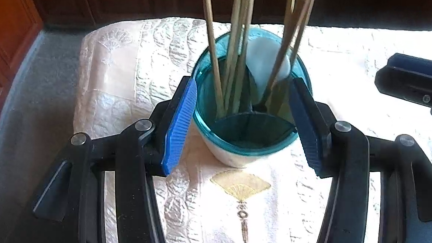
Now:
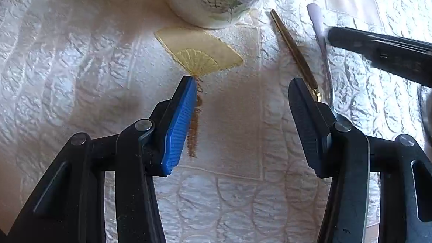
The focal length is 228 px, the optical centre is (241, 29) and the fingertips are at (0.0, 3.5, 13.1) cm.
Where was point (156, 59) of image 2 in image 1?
[215, 195]
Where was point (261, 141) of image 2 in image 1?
[289, 229]
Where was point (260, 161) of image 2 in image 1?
[289, 241]
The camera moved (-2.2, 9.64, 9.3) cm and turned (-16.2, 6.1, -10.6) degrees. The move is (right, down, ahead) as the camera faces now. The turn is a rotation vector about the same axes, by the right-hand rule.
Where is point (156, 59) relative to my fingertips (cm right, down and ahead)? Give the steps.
Match in image 1: (215, 195)
Lens distortion: too large to triangulate
Depth ≈ 16.5 cm
Right of the camera ≈ -6.5 cm
Down from the camera ≈ 2.3 cm
Offset = (right, down, depth) - fingertips = (-6.5, 2.3, 16.5) - (0.0, 3.5, 13.1) = (-6.5, -1.2, 3.4) cm
Between the fingers? no
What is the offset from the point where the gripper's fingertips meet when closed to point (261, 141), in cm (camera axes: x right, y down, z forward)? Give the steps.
Match in image 1: (289, 229)
Lens distortion: too large to triangulate
Depth ≈ 15.9 cm
Right of the camera ≈ 1.6 cm
Down from the camera ≈ 8.6 cm
Offset = (right, down, depth) - fingertips = (1.6, 8.6, 15.9) - (0.0, 3.5, 13.1) = (1.6, 5.1, 2.8) cm
Between the fingers? no
